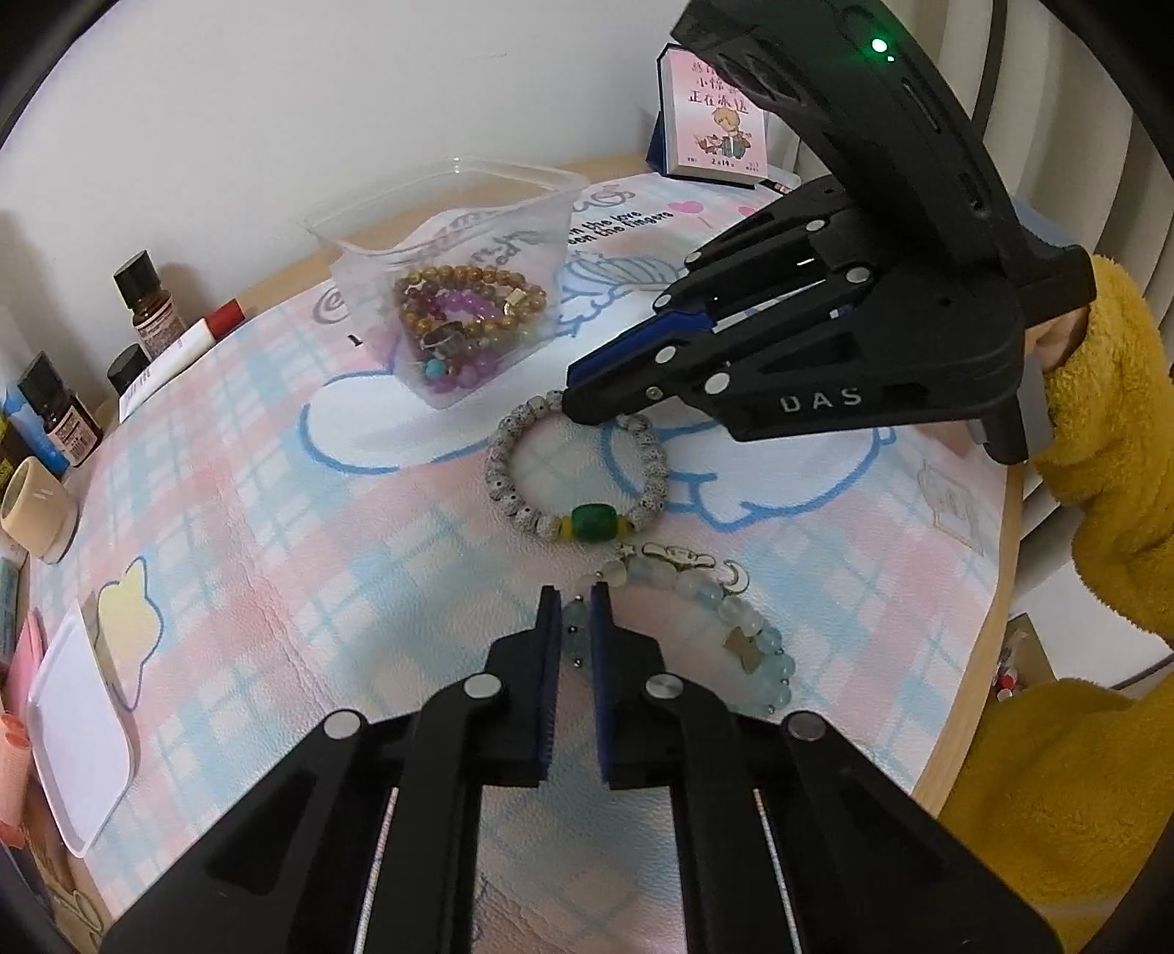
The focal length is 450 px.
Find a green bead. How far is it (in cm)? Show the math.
Pixel: (593, 521)
Edges: (571, 523), (618, 523)
Span in pixels = 618 - 571 = 47 px
Physical span ~ 1.4 cm
Distance from the camera = focal length * physical span / span in pixels = 450 * 1.4 / 47 = 13.4 cm
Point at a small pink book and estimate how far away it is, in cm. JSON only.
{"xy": [715, 133], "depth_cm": 32.5}
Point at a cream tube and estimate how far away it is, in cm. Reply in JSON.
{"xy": [210, 329], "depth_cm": 20.1}
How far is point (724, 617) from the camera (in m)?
0.13
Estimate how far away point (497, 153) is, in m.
0.35
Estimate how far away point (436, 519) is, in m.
0.14
